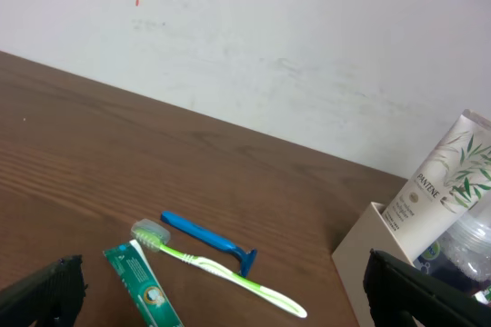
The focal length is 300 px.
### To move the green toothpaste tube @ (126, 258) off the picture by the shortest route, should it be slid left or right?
left

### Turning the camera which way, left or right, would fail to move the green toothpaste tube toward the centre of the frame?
right

